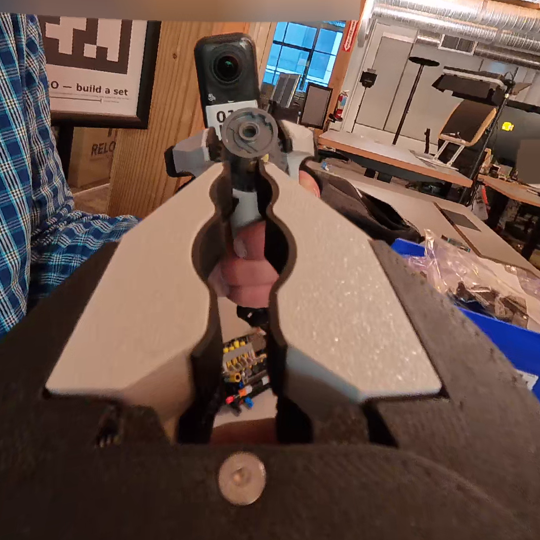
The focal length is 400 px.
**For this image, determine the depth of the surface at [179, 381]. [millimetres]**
72 millimetres.

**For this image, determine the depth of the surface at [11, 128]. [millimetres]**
296 millimetres.

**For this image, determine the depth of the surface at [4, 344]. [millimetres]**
71 millimetres.

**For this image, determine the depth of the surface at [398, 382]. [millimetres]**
70 millimetres.

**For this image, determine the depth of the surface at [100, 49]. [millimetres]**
563 millimetres.

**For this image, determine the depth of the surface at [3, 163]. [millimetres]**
293 millimetres.

